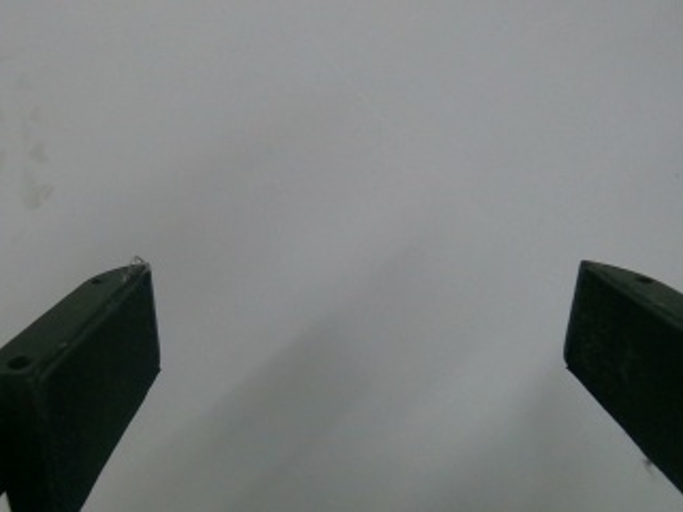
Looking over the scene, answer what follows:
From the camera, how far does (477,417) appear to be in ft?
0.466

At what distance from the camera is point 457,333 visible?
0.154m

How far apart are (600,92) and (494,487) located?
16.5 centimetres

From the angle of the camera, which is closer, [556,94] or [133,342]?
[133,342]

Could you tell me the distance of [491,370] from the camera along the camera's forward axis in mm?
149

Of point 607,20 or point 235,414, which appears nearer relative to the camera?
point 235,414

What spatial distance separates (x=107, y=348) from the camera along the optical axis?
73mm

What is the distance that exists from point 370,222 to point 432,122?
0.055 m

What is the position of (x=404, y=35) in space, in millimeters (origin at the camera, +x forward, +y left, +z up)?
(219, -29, 104)

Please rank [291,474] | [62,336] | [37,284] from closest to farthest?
[62,336], [291,474], [37,284]

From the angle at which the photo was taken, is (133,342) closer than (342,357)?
Yes

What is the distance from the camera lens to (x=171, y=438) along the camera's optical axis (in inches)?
5.46

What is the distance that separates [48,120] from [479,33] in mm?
200

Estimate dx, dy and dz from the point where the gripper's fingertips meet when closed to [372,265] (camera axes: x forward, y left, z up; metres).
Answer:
(0.051, -0.008, 0.004)

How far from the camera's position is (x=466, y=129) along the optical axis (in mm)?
193

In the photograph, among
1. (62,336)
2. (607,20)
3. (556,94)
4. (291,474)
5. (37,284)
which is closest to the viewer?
(62,336)

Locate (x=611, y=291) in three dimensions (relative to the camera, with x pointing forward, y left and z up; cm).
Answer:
(8.7, -4.9, -0.6)

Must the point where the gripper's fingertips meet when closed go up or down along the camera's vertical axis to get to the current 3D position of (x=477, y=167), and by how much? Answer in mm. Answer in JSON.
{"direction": "up", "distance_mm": 42}

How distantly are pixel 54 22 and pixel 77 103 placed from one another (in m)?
0.063

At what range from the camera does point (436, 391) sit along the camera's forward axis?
0.477 feet

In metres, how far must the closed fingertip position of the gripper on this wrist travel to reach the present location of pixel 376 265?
0.052

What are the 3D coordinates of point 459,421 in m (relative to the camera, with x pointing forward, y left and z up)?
(0.141, -0.035, -0.050)

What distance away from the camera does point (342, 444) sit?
0.138m

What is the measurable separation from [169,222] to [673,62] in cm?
22.4

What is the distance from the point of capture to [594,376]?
0.306ft

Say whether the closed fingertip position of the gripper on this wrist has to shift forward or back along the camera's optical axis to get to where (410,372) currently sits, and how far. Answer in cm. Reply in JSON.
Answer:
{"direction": "forward", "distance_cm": 3.4}

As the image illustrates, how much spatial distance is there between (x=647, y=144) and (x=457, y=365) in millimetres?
122
